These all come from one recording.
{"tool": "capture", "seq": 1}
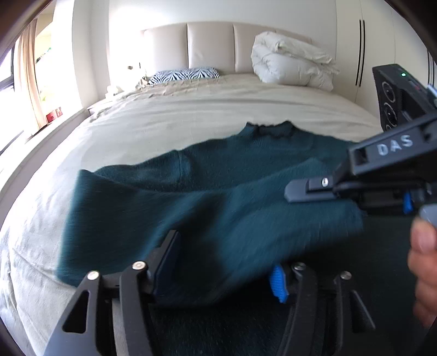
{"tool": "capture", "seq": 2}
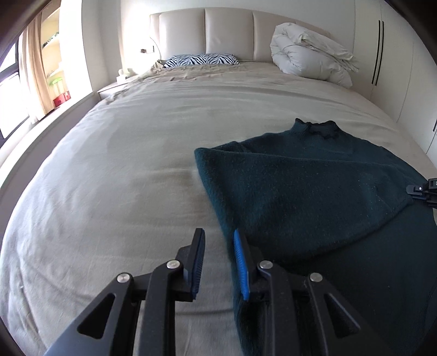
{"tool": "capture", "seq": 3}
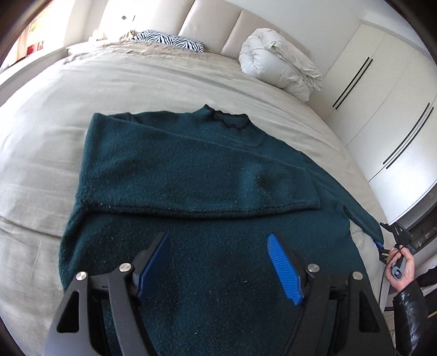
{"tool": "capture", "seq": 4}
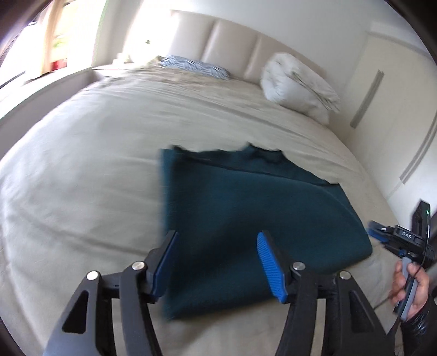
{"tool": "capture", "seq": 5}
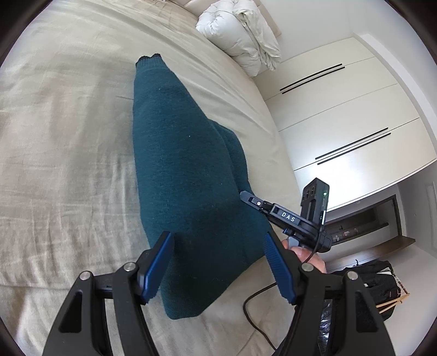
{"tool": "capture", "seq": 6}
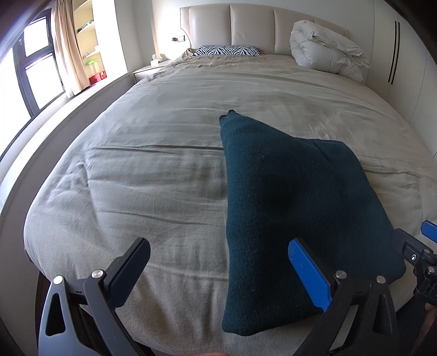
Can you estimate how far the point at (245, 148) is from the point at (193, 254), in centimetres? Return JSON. {"estimate_cm": 13.6}
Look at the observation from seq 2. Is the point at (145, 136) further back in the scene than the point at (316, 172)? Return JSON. {"estimate": true}
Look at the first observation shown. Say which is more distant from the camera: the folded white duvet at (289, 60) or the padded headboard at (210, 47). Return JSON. {"estimate": "padded headboard"}
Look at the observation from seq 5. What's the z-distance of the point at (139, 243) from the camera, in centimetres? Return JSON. {"estimate_cm": 14.7}
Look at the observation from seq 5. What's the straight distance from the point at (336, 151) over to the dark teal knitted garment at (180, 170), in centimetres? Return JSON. {"estimate_cm": 176.9}
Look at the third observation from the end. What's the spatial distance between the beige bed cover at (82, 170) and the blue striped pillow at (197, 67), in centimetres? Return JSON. {"estimate_cm": 132.2}
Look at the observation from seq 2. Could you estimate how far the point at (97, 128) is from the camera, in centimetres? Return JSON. {"estimate_cm": 35.7}
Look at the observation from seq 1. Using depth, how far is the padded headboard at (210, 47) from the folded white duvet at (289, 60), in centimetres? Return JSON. {"estimate_cm": 80.3}
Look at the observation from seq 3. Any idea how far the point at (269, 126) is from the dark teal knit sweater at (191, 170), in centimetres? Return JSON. {"estimate_cm": 38.6}
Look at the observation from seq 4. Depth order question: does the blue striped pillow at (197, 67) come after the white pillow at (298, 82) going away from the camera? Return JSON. {"estimate": true}
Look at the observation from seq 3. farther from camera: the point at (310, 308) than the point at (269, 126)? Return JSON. {"estimate": false}
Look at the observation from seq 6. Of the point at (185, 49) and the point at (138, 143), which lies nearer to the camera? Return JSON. {"estimate": "point at (138, 143)"}
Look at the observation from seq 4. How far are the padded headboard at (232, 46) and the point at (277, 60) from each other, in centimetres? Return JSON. {"estimate_cm": 47.9}
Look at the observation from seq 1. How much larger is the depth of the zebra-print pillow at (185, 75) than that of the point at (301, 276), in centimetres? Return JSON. {"estimate_cm": 105.9}
